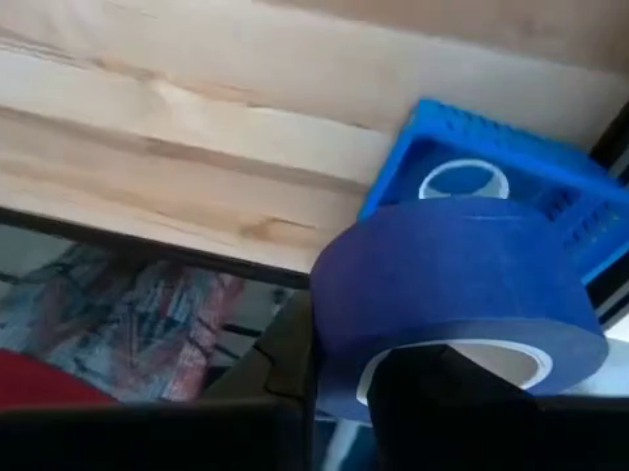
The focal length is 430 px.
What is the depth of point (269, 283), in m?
0.33
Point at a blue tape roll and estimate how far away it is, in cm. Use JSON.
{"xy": [446, 272], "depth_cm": 7.5}
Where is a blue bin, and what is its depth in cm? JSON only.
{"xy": [603, 217], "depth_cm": 20.0}
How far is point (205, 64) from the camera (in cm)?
22.1
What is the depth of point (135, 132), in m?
0.26
